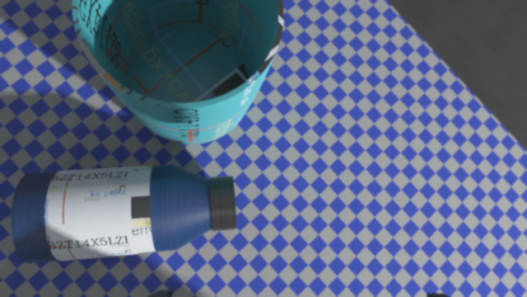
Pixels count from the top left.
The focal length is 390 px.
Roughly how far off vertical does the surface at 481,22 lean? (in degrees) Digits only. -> 0
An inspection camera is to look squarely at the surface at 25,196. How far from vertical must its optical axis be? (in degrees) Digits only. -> 24
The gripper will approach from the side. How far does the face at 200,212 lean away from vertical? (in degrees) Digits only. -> 60
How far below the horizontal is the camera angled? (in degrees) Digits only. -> 77
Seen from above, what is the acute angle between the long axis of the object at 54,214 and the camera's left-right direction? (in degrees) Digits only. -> 4
